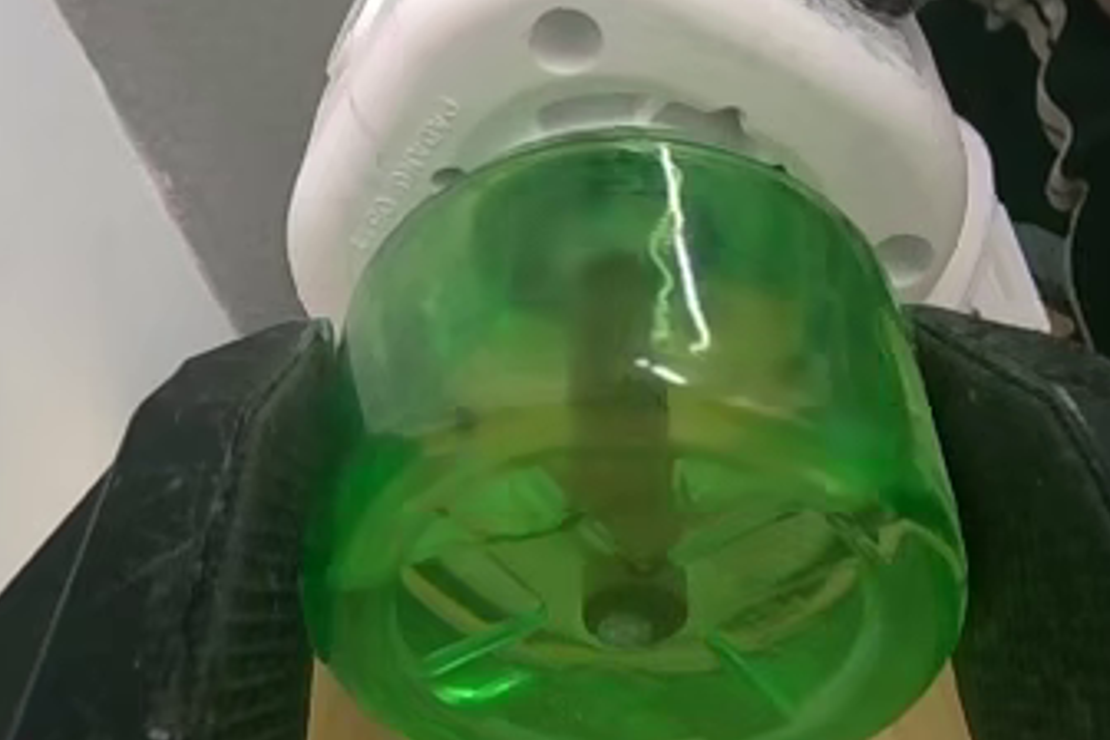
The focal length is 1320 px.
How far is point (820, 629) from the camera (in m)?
0.086
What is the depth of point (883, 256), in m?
0.108
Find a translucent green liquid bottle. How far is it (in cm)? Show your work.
Pixel: (635, 546)
Edges: (350, 421), (953, 520)
Size in the image = sqrt((953 - 350)^2 + (520 - 421)^2) = 611 px
True size ≈ 3.8 cm
Depth = focal length * true size / size in the image = 1320 * 3.8 / 611 = 8.2 cm
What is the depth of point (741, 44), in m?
0.099
